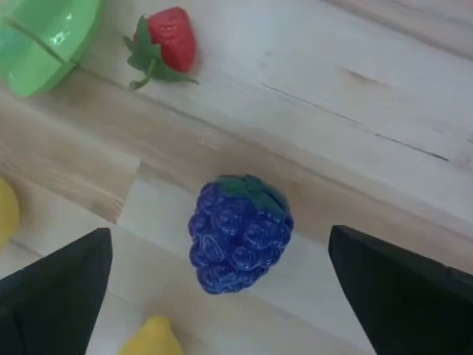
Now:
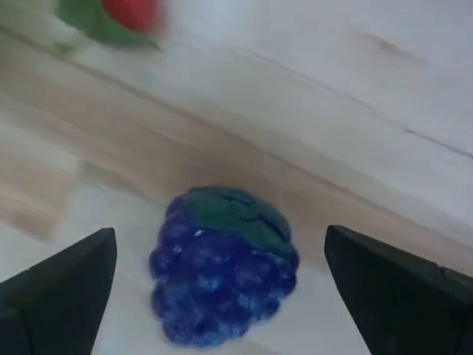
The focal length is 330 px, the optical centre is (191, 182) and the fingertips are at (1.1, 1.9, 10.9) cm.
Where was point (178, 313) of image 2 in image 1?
[208, 259]
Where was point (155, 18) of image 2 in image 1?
[194, 63]
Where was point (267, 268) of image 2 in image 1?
[269, 223]
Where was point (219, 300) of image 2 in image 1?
[237, 245]
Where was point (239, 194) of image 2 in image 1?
[252, 178]
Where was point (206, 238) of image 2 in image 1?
[227, 203]
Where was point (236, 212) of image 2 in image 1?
[249, 187]
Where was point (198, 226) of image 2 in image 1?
[222, 195]
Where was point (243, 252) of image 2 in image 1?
[252, 212]
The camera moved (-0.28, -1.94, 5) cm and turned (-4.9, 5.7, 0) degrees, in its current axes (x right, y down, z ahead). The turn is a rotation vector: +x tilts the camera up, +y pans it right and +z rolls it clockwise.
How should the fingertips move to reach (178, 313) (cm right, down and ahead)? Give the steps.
Match in image 1: (208, 259)
Lens distortion: small
Without the rotation = (208, 259) rotated by (4.9, -5.7, 0) degrees = (175, 230)
Parallax in y = 230 − 313 = -83 px
Pixels from centre = 230 − 182 = 48 px
Depth = (focal length × move down − pixels from centre × move ahead) ÷ parallax = (330 × (-1.94) − 48 × 5) ÷ (-83) = (-640.2 − 240) ÷ (-83) = -880.2 ÷ (-83) = 10.6 cm
Right of the camera = (x − centre x) × depth ÷ focal length = (178 − 191) × 10.6 ÷ 330 = -0.4 cm
Down from the camera = (y − centre y) × depth ÷ focal length = (313 − 182) × 10.6 ÷ 330 = 4.2 cm
From the fingertips = (right, down, depth) − fingertips = (-0.4, 4.2, 10.6) − (1.1, 1.9, 10.9) = (-1.5, 2.3, -0.3) cm
Between the fingers? no
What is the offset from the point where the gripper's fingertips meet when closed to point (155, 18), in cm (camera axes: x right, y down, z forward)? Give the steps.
Match in image 1: (194, 63)
Lens distortion: small
Without the rotation = (194, 63) rotated by (4.9, -5.7, 0) degrees = (161, 29)
Parallax in y = 29 − 18 = 11 px
Pixels from centre = 29 − 182 = -153 px
Depth = (focal length × move down − pixels from centre × move ahead) ÷ parallax = (330 × (-1.94) − (-153) × 5) ÷ 11 = (-640.2 − (-765)) ÷ 11 = 124.8 ÷ 11 = 11.3 cm
Right of the camera = (x − centre x) × depth ÷ focal length = (155 − 191) × 11.3 ÷ 330 = -1.2 cm
Down from the camera = (y − centre y) × depth ÷ focal length = (18 − 182) × 11.3 ÷ 330 = -5.6 cm
From the fingertips = (right, down, depth) − fingertips = (-1.2, -5.6, 11.3) − (1.1, 1.9, 10.9) = (-2.3, -7.5, 0.4) cm
Between the fingers? no
